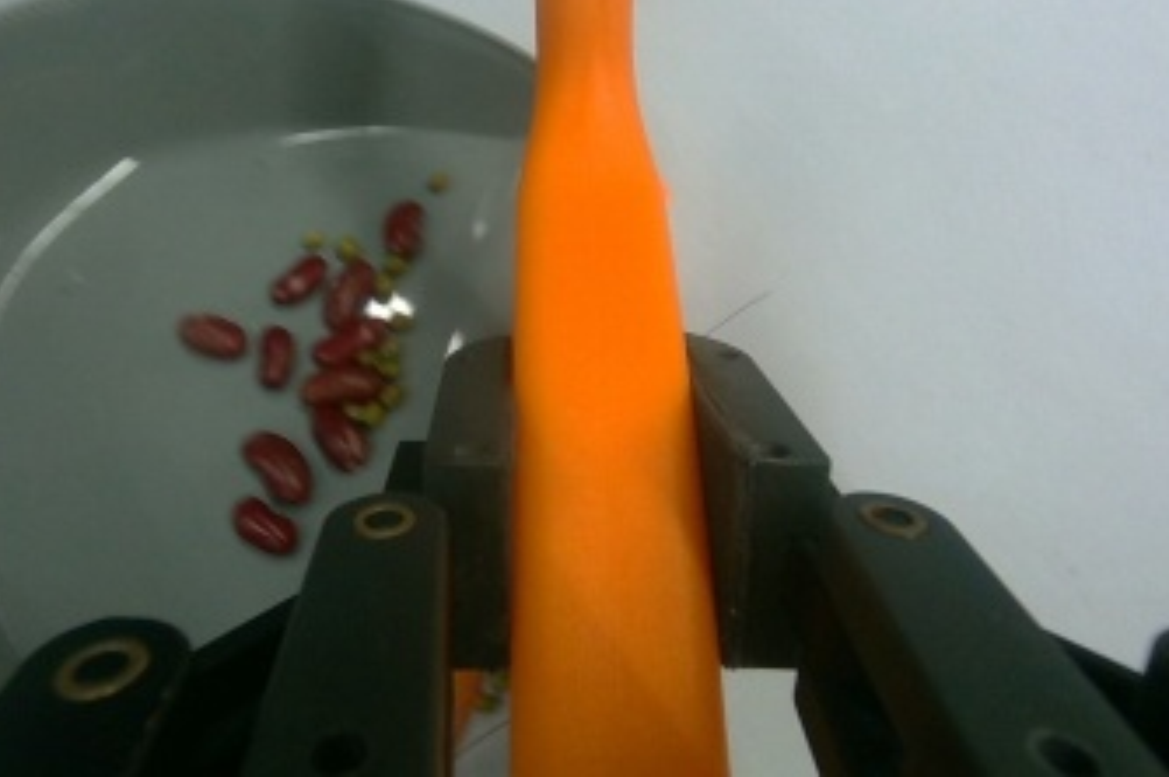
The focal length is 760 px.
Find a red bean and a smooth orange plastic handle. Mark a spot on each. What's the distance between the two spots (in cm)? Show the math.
Red bean: at (264, 526), depth ~ 15.0 cm
Smooth orange plastic handle: at (614, 663), depth ~ 7.4 cm
Offset in the image plane ~ 6.0 cm
Depth offset = 15.0 - 7.4 = 7.6 cm
Distance = sqrt(offset in the image plane**2 + depth offset**2) = sqrt(6.0**2 + 7.6**2) = 9.7 cm
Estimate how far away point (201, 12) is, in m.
0.17
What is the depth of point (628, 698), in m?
0.07
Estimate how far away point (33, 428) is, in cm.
15.7
